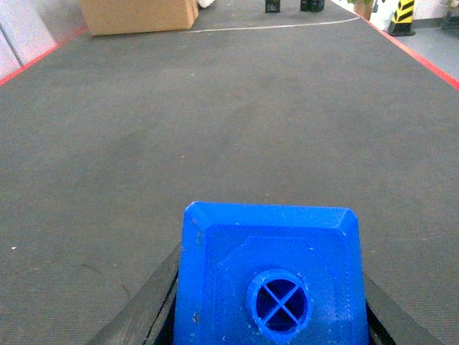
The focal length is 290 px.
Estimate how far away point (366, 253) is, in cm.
35.0
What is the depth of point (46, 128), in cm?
65.8
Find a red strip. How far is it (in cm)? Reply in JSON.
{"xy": [37, 59], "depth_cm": 108.1}
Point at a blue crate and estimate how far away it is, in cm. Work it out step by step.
Location: (270, 274)
Edge pixels: (178, 273), (361, 273)
Size in pixels = 361 - 178 = 183 px
True size ≈ 4.3 cm
Depth = focal length × true size / size in pixels = 290 × 4.3 / 183 = 6.8 cm
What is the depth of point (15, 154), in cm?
58.1
